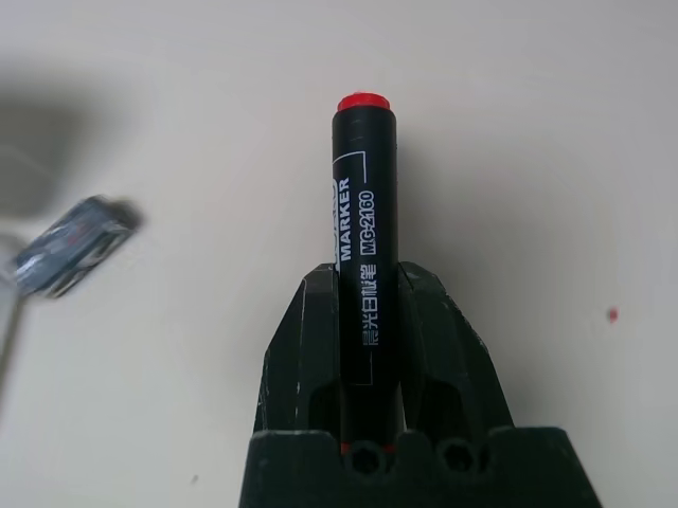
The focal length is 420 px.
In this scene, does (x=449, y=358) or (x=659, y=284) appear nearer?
(x=449, y=358)

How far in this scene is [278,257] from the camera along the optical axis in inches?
6.61

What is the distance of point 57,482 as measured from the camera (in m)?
0.150

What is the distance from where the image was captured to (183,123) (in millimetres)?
178

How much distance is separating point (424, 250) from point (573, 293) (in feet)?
0.207

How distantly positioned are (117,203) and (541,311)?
0.179 meters

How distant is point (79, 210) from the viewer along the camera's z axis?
0.516 feet

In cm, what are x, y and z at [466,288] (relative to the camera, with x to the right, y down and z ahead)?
(5.4, 1.4, 16.8)

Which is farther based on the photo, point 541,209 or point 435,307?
point 541,209

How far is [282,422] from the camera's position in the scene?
0.237ft

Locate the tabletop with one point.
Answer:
[550, 159]

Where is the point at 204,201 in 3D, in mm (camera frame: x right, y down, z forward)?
(-53, -22, 172)

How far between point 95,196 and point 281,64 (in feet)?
0.315

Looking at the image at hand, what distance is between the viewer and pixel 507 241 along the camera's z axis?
0.562ft

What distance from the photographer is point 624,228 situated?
17.4 centimetres

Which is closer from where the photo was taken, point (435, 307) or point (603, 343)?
point (435, 307)

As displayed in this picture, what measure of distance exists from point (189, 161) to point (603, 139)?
181mm

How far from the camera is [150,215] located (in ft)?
0.559
